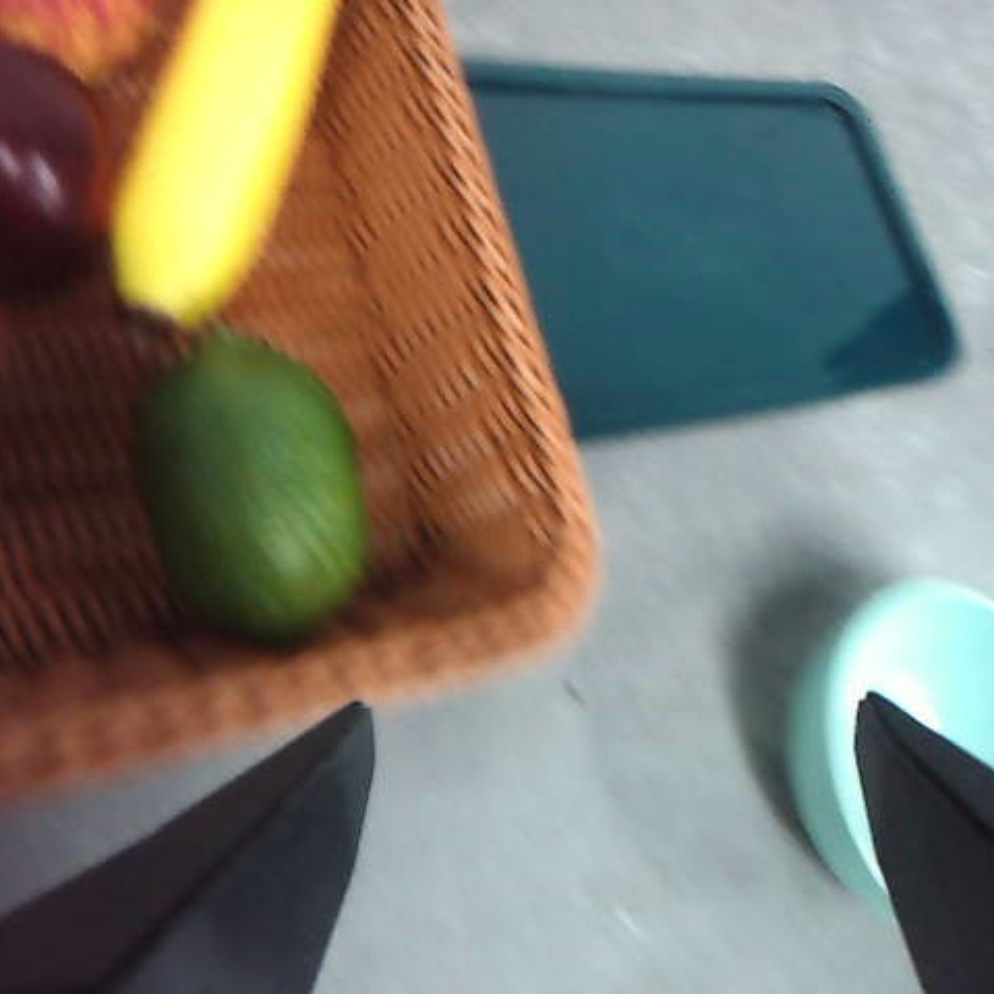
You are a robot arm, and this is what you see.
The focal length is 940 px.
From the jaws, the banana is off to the left as seen in the photo.
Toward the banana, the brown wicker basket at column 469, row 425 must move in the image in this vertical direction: up.
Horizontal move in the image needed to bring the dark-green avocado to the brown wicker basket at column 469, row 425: right.
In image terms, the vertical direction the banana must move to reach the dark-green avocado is down.
